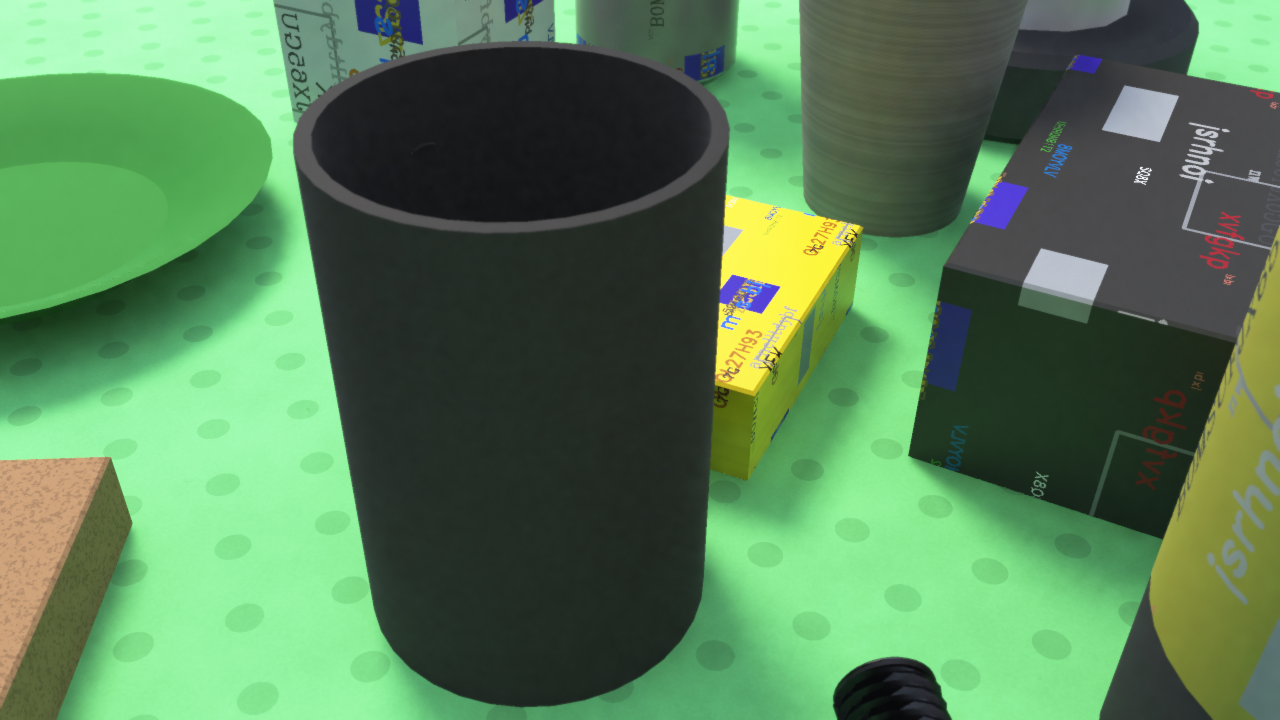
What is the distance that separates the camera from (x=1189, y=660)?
196 mm

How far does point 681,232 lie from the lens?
19.3 centimetres

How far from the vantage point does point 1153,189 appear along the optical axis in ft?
0.98

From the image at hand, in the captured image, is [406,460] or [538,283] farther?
[406,460]

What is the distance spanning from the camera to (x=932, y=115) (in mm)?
362

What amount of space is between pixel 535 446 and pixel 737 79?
322 mm

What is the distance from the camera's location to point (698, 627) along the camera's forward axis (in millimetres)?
259

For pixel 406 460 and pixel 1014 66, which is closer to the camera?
pixel 406 460

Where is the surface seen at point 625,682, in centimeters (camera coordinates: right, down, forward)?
(-0.3, 6.6, 24.7)

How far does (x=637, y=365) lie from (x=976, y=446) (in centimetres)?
12.5

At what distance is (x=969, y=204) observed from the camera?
1.345 feet

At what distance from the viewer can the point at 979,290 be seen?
270mm

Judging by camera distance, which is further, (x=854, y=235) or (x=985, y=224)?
(x=854, y=235)

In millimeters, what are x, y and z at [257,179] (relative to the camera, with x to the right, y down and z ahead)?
(-118, -56, 374)

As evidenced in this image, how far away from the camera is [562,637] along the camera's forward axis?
231mm

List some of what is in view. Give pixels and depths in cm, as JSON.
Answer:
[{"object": "mug", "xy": [523, 353], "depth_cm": 19.1}]

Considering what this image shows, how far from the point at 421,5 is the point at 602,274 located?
245 millimetres

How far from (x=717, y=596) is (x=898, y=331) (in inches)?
4.62
